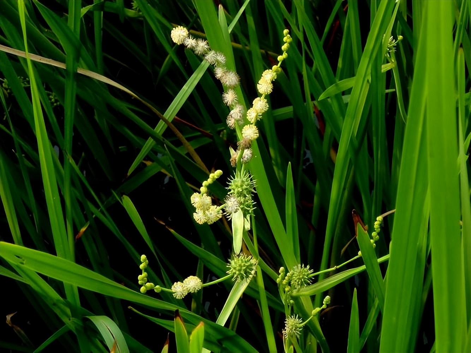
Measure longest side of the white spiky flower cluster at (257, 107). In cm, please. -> Approx. 8.7 centimetres.
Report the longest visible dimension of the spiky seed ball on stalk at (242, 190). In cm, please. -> Approx. 2.6 centimetres.
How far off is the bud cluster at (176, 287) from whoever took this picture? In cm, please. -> Approx. 42.3 centimetres.
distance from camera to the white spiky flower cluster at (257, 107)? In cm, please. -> Approx. 41.5 centimetres.
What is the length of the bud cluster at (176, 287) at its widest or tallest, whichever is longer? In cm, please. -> Approx. 3.8 centimetres.
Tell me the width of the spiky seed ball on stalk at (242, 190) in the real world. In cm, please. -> Approx. 1.6 centimetres.
